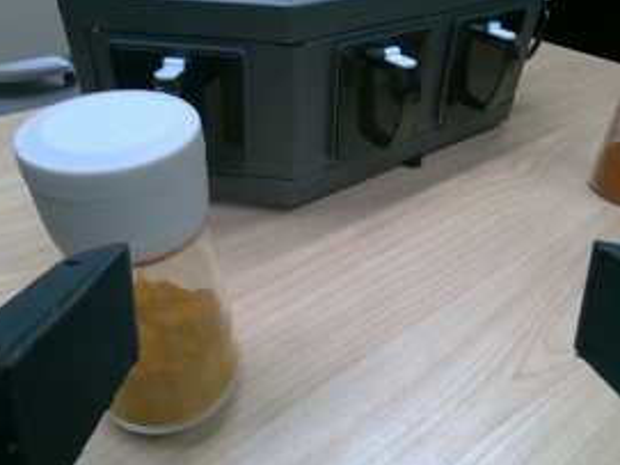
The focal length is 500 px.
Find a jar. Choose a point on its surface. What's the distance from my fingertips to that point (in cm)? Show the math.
Where the fingertips would meet: pixel (344, 267), depth ≈ 11.4 cm
Jar: pixel (110, 161), depth ≈ 13.6 cm
Ahead = object depth − fingertip depth = 13.6 − 11.4 = 2.2 cm
Right of the fingertips ≈ -6.2 cm
Down from the fingertips ≈ -2.7 cm
Distance = √(ahead² + right² + down²) = √(2.2² + (-6.2)² + (-2.7)²) = 7.1 cm
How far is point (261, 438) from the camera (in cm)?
19.3
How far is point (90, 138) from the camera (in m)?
0.14
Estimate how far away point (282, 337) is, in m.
0.23
